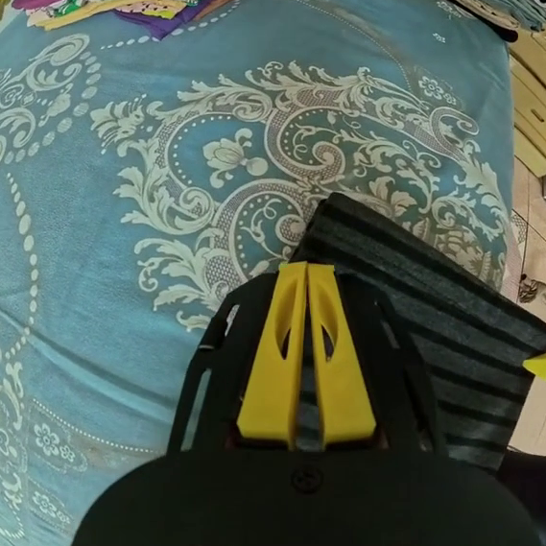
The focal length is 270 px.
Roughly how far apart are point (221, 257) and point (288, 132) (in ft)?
0.690

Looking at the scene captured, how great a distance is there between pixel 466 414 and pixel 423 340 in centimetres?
16.4

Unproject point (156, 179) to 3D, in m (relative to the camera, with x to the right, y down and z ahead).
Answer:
(-0.165, -0.129, 0.352)

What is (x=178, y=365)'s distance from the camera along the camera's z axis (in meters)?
0.333

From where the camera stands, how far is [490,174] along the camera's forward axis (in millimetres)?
405

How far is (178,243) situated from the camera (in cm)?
34.8

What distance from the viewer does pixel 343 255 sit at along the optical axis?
31.6 cm

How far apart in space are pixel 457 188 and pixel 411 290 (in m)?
0.232

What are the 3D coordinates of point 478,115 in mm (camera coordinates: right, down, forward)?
(441, -355, 424)

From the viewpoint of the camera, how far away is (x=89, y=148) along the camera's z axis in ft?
1.135

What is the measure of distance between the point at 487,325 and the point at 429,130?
0.361 metres

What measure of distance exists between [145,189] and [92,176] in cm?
9.7

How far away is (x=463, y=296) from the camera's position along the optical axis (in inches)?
12.89

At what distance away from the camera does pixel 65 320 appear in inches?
12.71

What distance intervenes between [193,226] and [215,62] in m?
0.295

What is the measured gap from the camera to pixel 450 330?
328 mm

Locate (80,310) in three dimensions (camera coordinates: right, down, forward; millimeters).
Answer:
(-272, 50, 326)

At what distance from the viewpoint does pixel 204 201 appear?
355 millimetres
